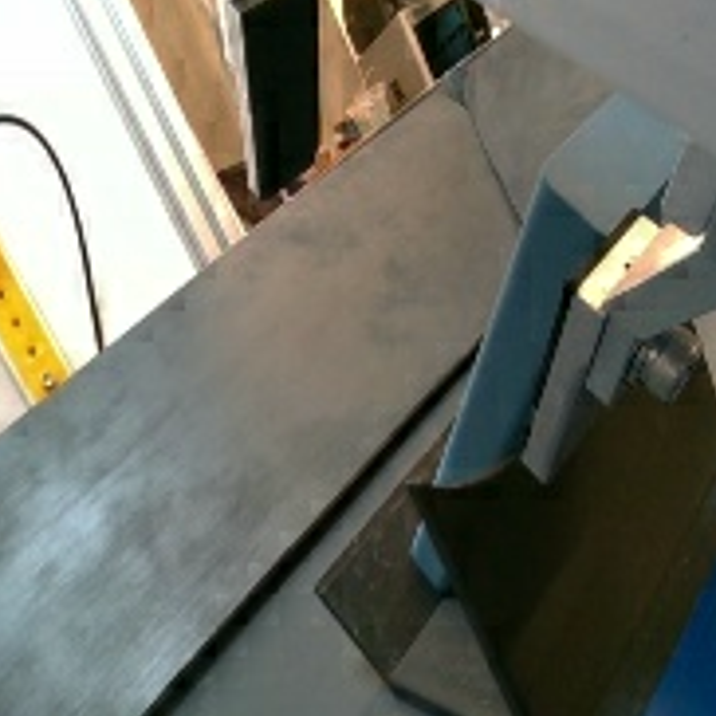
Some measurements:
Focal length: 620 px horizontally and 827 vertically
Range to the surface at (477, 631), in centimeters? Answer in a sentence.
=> The surface at (477, 631) lies at roughly 15.7 centimeters from the camera.
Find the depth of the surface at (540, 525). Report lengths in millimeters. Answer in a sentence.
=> In camera coordinates, the surface at (540, 525) has a depth of 166 millimeters.
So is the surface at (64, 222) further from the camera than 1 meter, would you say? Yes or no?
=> No
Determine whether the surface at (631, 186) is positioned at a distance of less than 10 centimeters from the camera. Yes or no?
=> No
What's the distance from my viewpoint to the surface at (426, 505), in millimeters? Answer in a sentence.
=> The surface at (426, 505) sits 150 millimeters from the camera.
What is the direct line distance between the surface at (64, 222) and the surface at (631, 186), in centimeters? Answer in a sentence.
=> The 3D distance between the surface at (64, 222) and the surface at (631, 186) comes to 52.2 centimeters.
